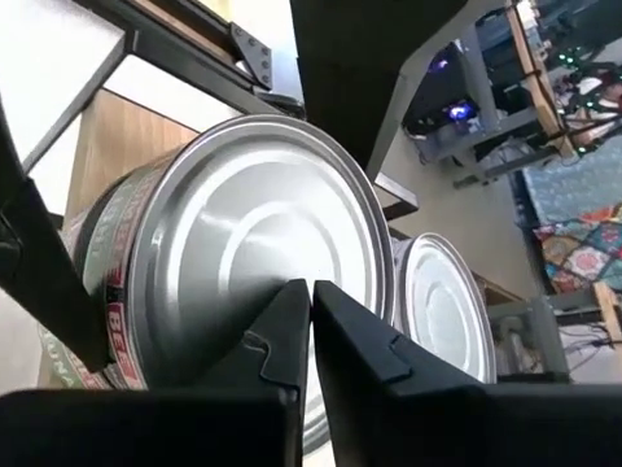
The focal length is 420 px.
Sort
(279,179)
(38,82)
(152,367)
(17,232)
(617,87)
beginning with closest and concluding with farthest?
(17,232), (152,367), (279,179), (38,82), (617,87)

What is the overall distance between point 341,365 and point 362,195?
6.0 cm

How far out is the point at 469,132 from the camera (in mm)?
3079

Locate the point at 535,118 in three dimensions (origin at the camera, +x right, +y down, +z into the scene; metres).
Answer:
(1.468, -0.753, 2.880)

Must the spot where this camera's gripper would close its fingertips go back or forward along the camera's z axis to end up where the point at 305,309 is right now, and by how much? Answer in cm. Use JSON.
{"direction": "back", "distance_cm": 2.1}

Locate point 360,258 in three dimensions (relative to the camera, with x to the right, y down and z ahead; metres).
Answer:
(0.014, 0.007, 0.124)

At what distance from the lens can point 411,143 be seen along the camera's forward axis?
2.890m

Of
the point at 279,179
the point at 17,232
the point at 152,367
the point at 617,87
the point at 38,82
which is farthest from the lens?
the point at 617,87

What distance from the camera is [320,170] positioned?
115 mm

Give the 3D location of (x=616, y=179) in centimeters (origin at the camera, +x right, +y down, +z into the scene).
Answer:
(235.8, -41.7, 344.6)

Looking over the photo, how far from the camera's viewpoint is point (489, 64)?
2.983 m

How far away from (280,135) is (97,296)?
0.057m

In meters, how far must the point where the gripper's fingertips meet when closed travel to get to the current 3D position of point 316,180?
0.034

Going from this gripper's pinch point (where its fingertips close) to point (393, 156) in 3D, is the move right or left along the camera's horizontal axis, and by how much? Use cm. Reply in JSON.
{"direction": "right", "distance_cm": 49.9}

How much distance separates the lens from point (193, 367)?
8.8cm

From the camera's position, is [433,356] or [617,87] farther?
[617,87]

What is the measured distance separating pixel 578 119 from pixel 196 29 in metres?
3.261

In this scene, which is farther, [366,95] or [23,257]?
[366,95]

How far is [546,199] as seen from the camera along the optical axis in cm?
374.2

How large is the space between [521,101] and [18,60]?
318.9 centimetres

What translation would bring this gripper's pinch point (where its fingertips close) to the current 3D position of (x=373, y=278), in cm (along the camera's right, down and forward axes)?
(1.7, -0.6, 1.7)

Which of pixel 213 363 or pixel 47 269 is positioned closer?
pixel 47 269

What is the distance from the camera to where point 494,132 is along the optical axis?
2930 mm

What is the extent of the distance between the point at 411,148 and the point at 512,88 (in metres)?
0.786

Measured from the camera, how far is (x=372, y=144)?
0.427 ft

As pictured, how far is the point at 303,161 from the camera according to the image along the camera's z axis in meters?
0.112

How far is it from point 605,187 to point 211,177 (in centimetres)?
413.7
